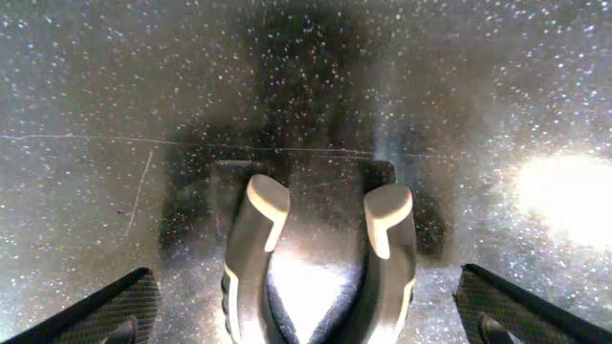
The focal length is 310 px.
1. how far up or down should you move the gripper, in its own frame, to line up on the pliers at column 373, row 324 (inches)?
down: 0.4 inches
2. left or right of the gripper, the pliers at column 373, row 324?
right
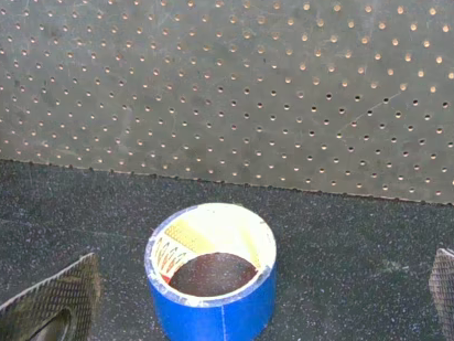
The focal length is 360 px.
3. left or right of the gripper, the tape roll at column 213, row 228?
left
